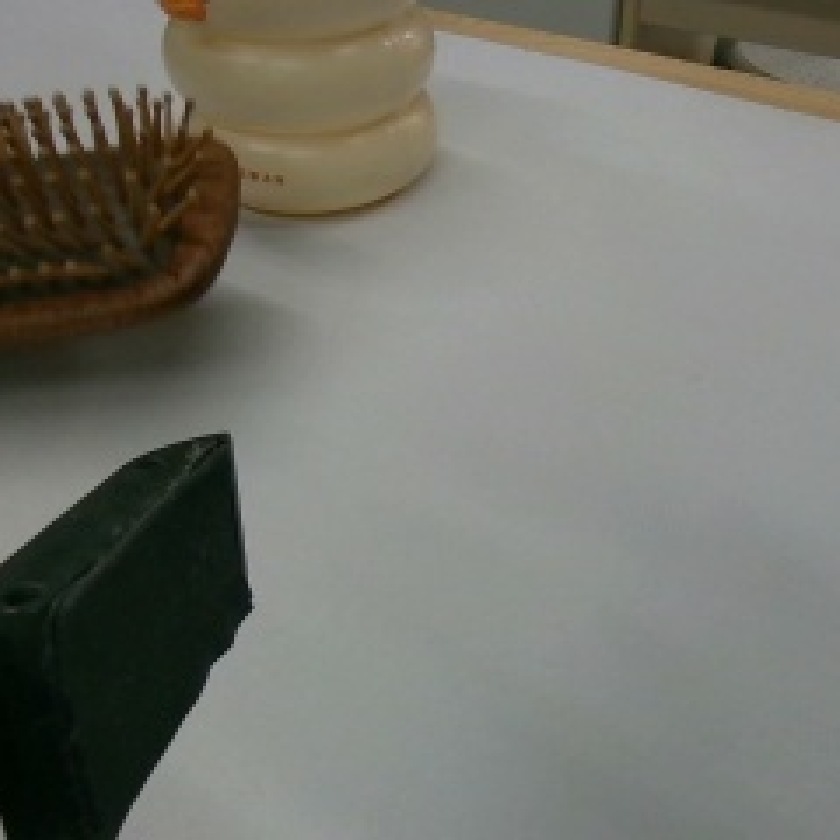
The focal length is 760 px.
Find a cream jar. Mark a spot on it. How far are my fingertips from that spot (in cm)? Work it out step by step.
Where the fingertips would meet: pixel (562, 464), depth ≈ 11.2 cm
Cream jar: pixel (306, 106), depth ≈ 26.7 cm
Ahead = object depth - fingertip depth = 26.7 - 11.2 = 15.5 cm
Right of the fingertips ≈ -7.8 cm
Down from the fingertips ≈ -11.7 cm
Distance = √(ahead² + right² + down²) = √(15.5² + (-7.8)² + (-11.7)²) = 20.9 cm
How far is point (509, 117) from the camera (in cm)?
37.2
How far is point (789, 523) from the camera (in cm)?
19.4
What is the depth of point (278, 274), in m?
0.27
